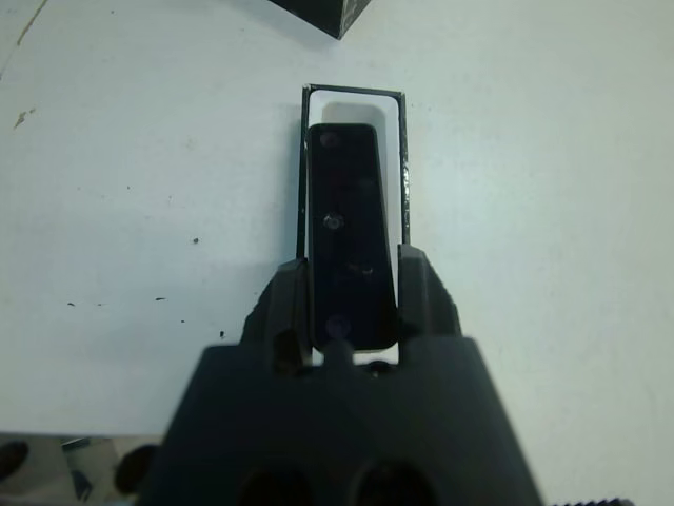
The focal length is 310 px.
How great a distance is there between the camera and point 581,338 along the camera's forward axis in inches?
6.48

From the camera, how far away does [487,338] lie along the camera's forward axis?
6.18 inches

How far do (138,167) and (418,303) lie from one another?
14.7 centimetres

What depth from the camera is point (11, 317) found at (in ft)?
0.421

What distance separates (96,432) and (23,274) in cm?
7.5

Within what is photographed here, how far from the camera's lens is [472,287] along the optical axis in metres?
0.161

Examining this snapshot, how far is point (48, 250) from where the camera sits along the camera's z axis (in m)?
0.136

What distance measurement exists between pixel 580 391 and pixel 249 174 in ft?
0.661

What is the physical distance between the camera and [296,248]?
0.148m

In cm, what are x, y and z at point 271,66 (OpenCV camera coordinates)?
(-4.1, -11.0, 16.8)

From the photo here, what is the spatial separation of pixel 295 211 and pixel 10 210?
128 millimetres

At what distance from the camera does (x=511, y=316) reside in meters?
0.161

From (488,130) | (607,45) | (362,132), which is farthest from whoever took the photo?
(607,45)

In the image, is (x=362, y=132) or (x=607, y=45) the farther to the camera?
(x=607, y=45)

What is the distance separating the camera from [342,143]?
0.123 meters

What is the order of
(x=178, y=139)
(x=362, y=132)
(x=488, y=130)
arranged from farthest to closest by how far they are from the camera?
(x=488, y=130), (x=178, y=139), (x=362, y=132)

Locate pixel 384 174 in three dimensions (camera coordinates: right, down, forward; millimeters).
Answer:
(17, -44, 144)

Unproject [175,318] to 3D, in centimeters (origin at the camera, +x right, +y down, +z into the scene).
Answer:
(-7.6, 2.1, 13.8)

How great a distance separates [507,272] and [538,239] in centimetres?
2.8

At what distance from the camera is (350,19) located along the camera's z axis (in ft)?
0.573

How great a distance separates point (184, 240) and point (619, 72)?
0.295 metres

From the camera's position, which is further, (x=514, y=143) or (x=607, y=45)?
(x=607, y=45)

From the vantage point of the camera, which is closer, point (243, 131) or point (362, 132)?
point (362, 132)
